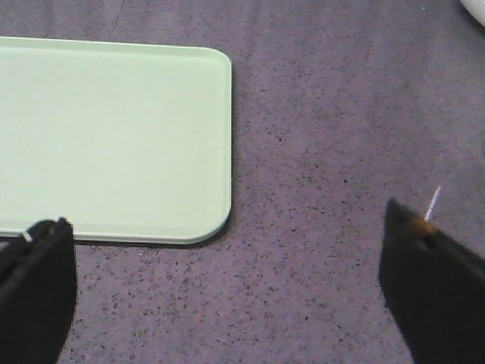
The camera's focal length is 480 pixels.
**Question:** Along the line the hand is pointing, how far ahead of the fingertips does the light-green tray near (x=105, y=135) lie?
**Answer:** 293 mm

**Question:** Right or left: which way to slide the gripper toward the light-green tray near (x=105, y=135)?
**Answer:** Left

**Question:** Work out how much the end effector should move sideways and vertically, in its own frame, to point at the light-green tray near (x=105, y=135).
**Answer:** 103 mm left; 91 mm down

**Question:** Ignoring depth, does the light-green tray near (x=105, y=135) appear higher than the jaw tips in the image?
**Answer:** Yes

